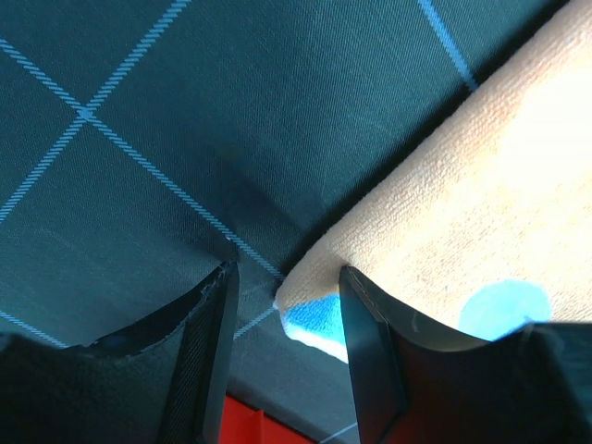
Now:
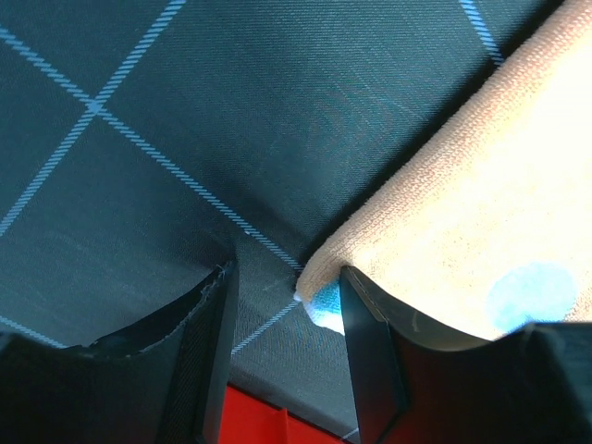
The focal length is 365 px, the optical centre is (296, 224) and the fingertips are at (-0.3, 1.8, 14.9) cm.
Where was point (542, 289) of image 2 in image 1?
[516, 306]
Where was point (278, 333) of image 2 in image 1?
[257, 336]
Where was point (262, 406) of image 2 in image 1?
[240, 407]
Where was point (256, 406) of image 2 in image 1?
[235, 407]
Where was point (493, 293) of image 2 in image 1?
[466, 309]
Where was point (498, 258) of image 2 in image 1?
[472, 274]
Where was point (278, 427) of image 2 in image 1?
[255, 429]
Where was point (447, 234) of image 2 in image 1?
[421, 250]
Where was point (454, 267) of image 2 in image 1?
[428, 282]
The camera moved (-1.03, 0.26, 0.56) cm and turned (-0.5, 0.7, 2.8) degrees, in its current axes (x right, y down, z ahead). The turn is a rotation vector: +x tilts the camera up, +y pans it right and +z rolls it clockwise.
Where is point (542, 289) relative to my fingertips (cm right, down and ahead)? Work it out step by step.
Same point in image 1: (516, 306)
Lens distortion: small
With the camera's turn undone = (516, 306) rotated by (0.5, -0.7, -2.8) degrees = (513, 291)
Parallax in x = 513 - 542 = -29 px
Pixels from centre = 513 - 296 = 217 px
Depth = (focal length · move right - pixels from centre · move ahead) / parallax = (365 · (-1.03) - 217 · 0.56) / (-29) = (-375.95 - 121.52) / (-29) = -497.47 / (-29) = 17.2 cm
Right of the camera ≈ 11.8 cm
Down from the camera ≈ 3.1 cm
Offset = (right, down, depth) - fingertips = (11.8, 3.1, 17.2) - (-0.3, 1.8, 14.9) = (12.1, 1.3, 2.3) cm
Between the fingers? no
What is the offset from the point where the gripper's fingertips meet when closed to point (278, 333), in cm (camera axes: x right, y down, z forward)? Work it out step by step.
Same point in image 1: (257, 336)
Lens distortion: small
With the camera's turn undone = (257, 336) rotated by (0.5, -0.7, -2.8) degrees = (258, 335)
Parallax in x = 258 - 278 = -20 px
Pixels from centre = 258 - 296 = -38 px
Depth = (focal length · move right - pixels from centre · move ahead) / parallax = (365 · (-1.03) - (-38) · 0.56) / (-20) = (-375.95 - (-21.28)) / (-20) = -354.67 / (-20) = 17.7 cm
Right of the camera = (x - centre x) · depth / focal length = (278 - 296) · 17.7 / 365 = -0.9 cm
Down from the camera = (y - centre y) · depth / focal length = (333 - 224) · 17.7 / 365 = 5.3 cm
Offset = (right, down, depth) - fingertips = (-0.9, 5.3, 17.7) - (-0.3, 1.8, 14.9) = (-0.6, 3.5, 2.8) cm
Between the fingers? no
